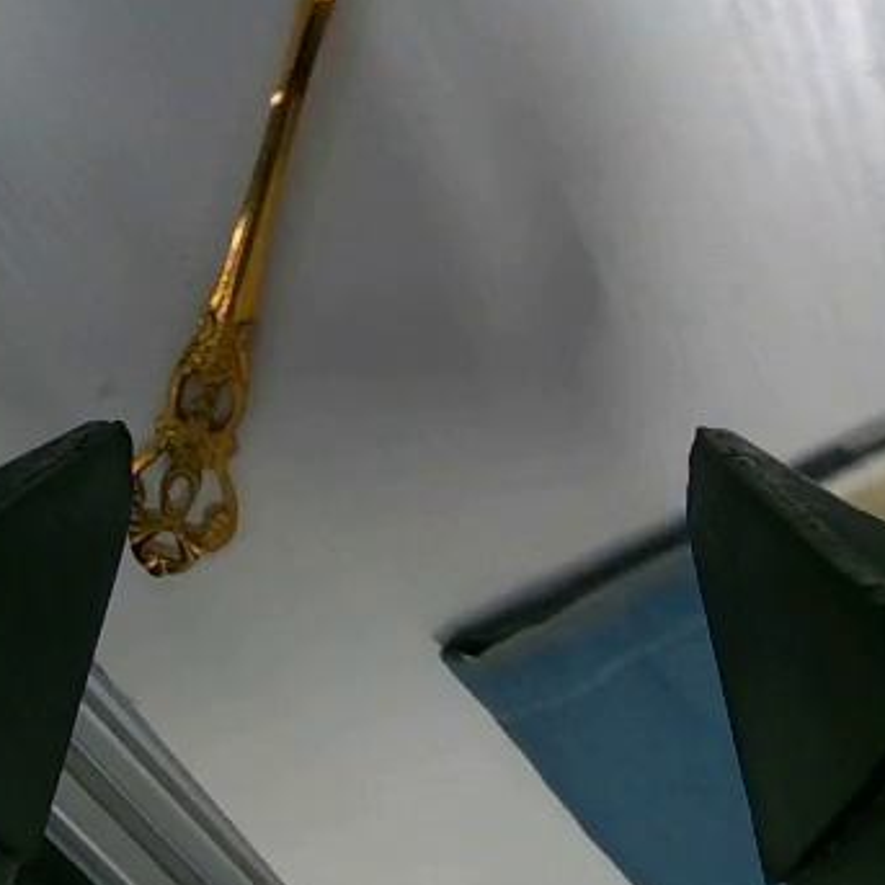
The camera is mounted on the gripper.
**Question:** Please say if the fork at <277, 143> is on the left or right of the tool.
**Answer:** left

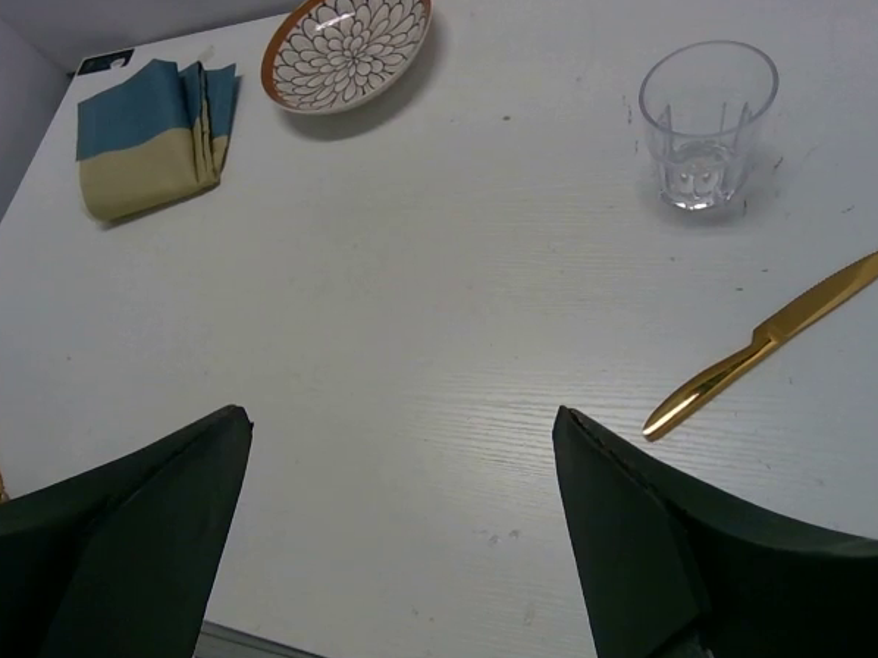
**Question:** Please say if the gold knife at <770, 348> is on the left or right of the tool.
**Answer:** right

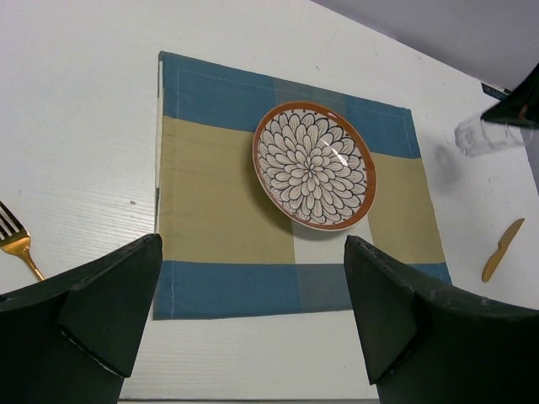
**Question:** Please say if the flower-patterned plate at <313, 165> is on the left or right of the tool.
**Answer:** right

